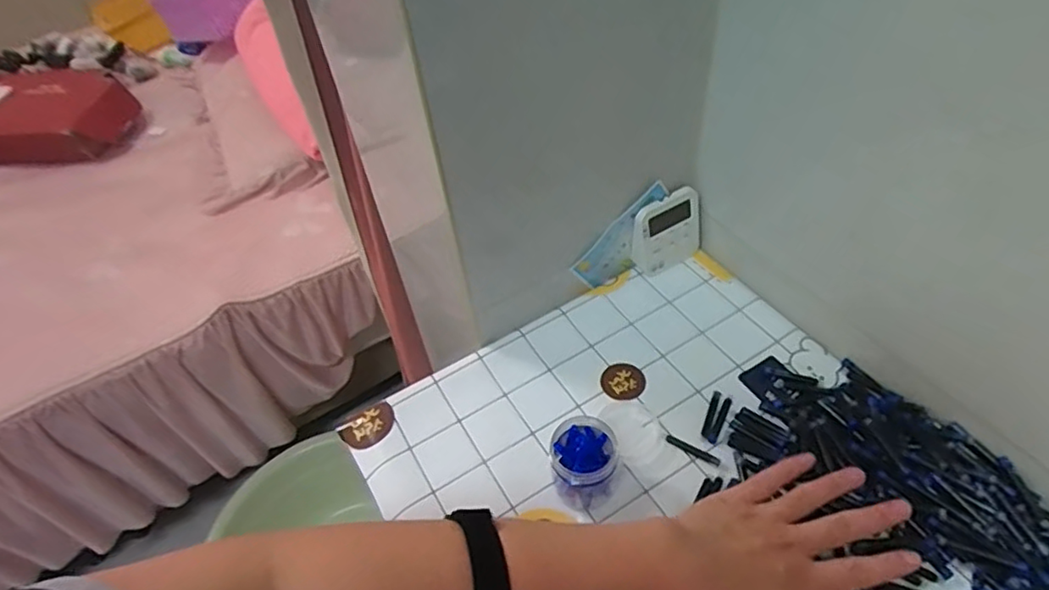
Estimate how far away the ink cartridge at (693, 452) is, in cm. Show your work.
Opposite edges: (665, 438), (720, 464)
Physical span ≈ 5.1 cm
Apparent span = √((720 − 665)² + (464 − 438)²) = 61 px
Focal length ≈ 620 px
Distance from the camera = focal length × physical span / apparent span = 620 × 5.1 / 61 = 51.8 cm
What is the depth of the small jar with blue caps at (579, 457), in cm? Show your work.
Opposite edges: (583, 415), (583, 511)
Physical span ≈ 7.6 cm
Apparent span = 511 − 415 = 96 px
Distance from the camera = focal length × physical span / apparent span = 620 × 7.6 / 96 = 49.1 cm
